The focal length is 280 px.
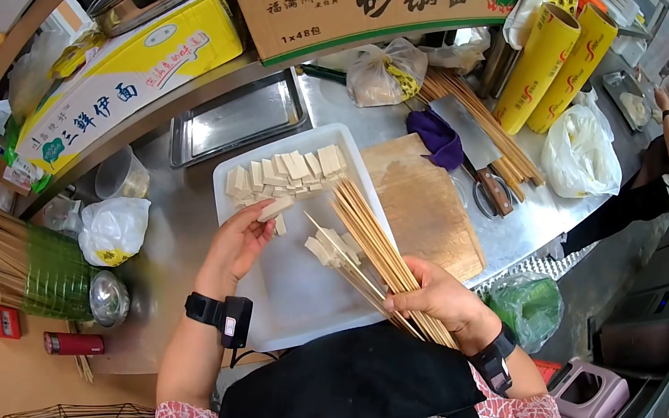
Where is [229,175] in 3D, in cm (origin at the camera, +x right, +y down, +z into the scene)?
(-20.2, -6.4, 50.1)

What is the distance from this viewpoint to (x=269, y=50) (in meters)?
0.320

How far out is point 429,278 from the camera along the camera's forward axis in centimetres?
30.5

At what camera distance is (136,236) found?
21.49 inches

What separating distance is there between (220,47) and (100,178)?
0.559 meters

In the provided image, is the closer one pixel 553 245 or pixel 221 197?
pixel 221 197

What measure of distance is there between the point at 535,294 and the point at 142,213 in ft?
5.431

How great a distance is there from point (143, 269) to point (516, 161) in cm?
100.7

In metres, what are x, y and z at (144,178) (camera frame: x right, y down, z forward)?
(-0.540, -0.084, 0.645)

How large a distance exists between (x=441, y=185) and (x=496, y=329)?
1.139ft

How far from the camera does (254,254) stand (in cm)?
39.7

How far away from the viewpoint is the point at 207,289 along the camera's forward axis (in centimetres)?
32.3

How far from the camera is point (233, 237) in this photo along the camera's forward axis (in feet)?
1.183

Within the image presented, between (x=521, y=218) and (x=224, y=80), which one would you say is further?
(x=521, y=218)

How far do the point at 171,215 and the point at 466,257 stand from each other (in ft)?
2.392

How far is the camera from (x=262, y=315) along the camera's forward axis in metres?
0.472

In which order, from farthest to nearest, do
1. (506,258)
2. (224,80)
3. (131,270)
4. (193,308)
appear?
(131,270)
(506,258)
(224,80)
(193,308)

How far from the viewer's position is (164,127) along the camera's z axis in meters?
0.688

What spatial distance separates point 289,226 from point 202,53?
0.355 m

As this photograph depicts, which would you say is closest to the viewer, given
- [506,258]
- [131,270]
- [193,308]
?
[193,308]

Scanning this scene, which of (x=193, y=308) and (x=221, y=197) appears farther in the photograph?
(x=221, y=197)

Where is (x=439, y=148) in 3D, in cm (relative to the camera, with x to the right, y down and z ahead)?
(22.9, -12.9, 55.8)

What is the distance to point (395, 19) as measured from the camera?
1.067 ft
